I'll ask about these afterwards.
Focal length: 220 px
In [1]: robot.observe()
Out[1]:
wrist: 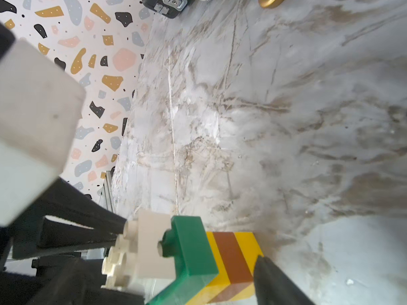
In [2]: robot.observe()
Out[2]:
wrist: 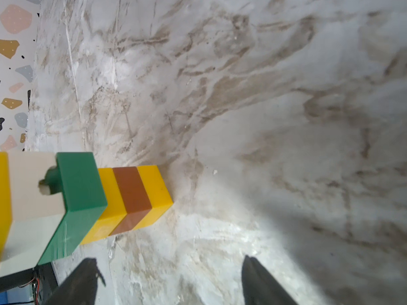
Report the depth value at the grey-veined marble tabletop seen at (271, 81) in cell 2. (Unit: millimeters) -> 117 millimeters
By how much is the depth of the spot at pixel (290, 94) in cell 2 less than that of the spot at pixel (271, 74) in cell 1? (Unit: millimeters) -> 77 millimeters
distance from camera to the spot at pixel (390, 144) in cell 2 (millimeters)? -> 92 millimeters
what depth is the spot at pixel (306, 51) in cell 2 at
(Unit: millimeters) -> 107 millimeters
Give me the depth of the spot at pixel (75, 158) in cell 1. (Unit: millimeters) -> 607 millimeters
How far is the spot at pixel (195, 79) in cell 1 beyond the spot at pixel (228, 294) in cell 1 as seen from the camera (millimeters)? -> 136 millimeters
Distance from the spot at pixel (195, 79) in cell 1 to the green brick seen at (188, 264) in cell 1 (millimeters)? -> 224 millimeters
